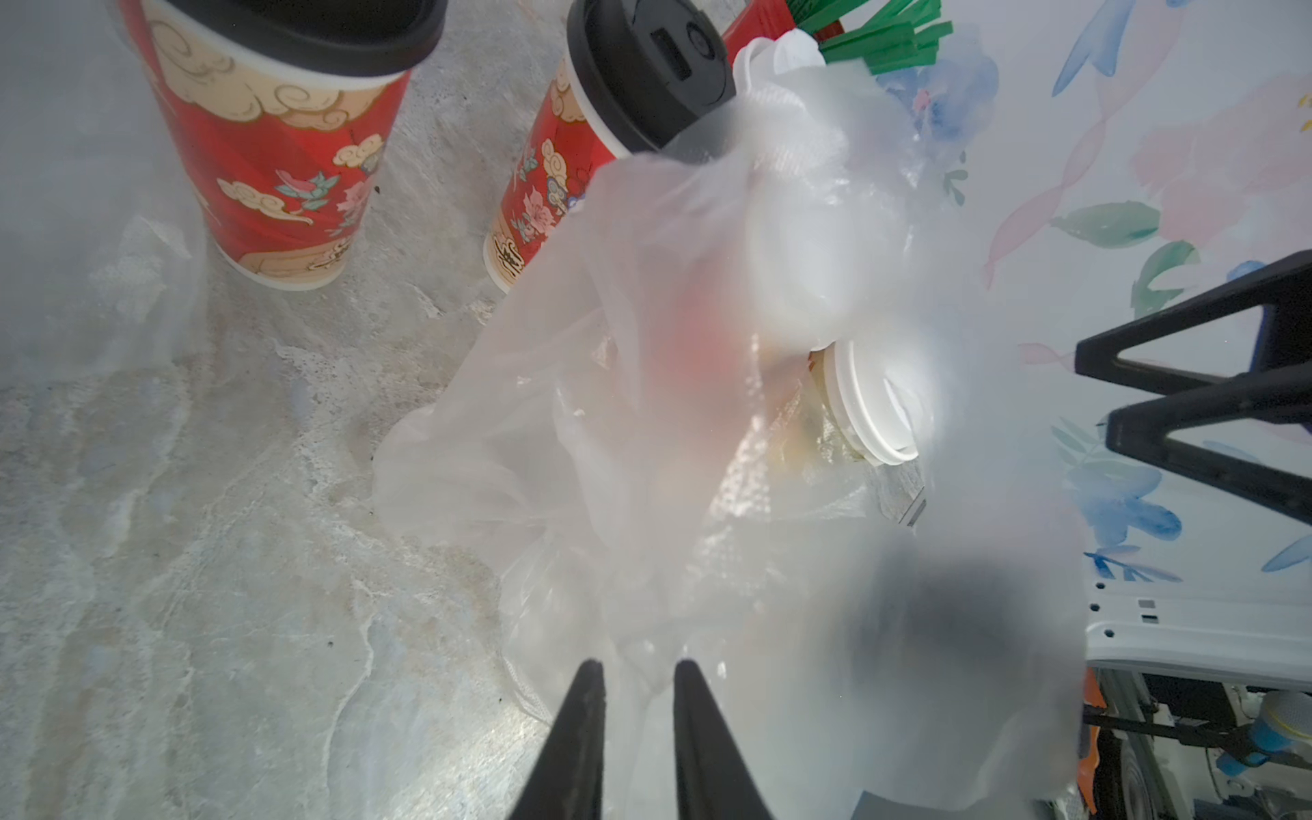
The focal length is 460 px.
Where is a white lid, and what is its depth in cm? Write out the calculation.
Position in the image: (863, 402)
Opposite edges: (835, 417), (892, 392)
Size in pixels = sqrt((892 - 835)^2 + (417 - 392)^2) = 62 px
Actual size ≈ 3.4 cm
Distance from the camera = focal length * actual size / size in pixels = 460 * 3.4 / 62 = 25.2 cm
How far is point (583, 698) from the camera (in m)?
0.08
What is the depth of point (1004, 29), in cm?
52.3
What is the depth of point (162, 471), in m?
0.20
